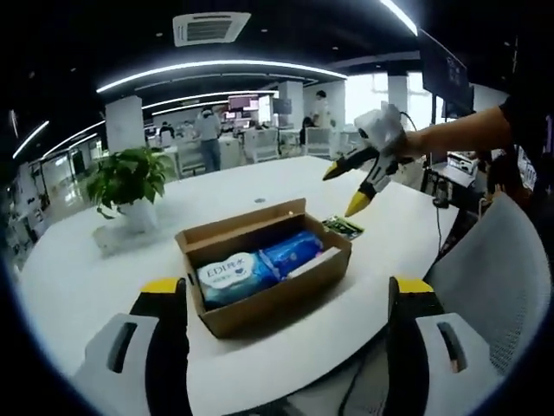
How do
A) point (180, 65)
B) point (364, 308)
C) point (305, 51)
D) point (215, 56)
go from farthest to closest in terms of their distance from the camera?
point (305, 51) → point (215, 56) → point (180, 65) → point (364, 308)

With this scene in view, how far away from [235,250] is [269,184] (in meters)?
0.548

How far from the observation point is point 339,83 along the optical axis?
5.174 m

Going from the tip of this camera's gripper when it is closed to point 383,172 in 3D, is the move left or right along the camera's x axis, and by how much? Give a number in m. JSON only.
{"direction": "right", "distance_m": 0.165}

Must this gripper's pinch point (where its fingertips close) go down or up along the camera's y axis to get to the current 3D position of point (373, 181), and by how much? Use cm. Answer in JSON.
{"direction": "up", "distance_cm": 8.4}

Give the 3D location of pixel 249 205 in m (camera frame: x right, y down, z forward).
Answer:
(-0.130, 0.015, 0.681)

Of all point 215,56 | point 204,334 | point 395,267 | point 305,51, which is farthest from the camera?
point 305,51

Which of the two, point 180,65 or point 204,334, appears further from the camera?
point 180,65

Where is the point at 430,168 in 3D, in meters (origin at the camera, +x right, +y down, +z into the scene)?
(0.775, -0.177, 0.739)

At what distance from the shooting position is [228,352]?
21.3 cm

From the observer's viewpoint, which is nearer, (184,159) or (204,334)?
(204,334)

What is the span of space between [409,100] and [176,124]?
7467 mm

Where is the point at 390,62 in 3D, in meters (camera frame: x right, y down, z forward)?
(3.046, -3.984, 3.466)

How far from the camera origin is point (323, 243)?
0.397 meters

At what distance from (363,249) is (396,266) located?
4.03 inches

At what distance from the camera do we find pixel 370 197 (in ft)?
0.912

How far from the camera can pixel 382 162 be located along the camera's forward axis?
0.901 ft

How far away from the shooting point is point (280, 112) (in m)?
3.740

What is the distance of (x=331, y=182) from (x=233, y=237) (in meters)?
0.641

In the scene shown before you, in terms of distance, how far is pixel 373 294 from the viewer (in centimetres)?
30.7

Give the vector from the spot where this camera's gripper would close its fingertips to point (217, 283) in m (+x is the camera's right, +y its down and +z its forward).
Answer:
(-0.113, 0.091, 0.157)

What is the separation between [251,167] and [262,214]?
0.698 metres

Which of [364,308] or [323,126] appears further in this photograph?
[323,126]

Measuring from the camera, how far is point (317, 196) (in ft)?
2.433

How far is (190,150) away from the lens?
9.547 feet

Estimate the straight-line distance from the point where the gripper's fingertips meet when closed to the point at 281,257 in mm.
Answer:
228

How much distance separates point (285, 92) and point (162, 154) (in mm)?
6420
